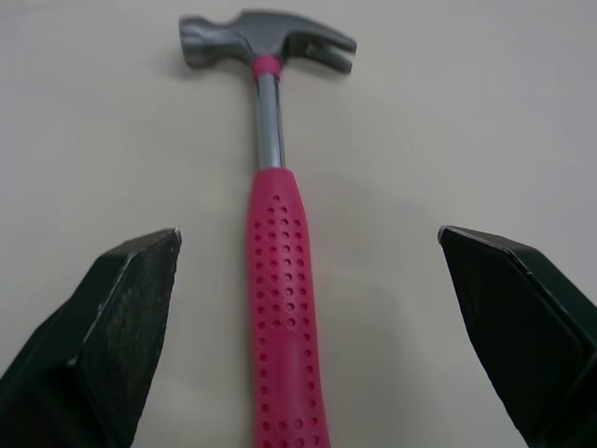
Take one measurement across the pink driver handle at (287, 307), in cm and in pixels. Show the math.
Physical size ≈ 2.0 cm
Endpoints: (250, 309), (313, 307)
Size in pixels = sqrt((313 - 250)^2 + (309 - 307)^2) = 63 px
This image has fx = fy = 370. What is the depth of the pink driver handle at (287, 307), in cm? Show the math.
Depth = focal length * physical size / size in pixels = 370 * 2.0 / 63 = 11.7 cm
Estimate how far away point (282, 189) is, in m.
0.133
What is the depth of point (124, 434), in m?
0.064
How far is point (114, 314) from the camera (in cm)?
6.1
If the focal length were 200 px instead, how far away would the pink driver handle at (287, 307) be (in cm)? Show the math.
Depth = focal length * physical size / size in pixels = 200 * 2.0 / 63 = 6.3 cm
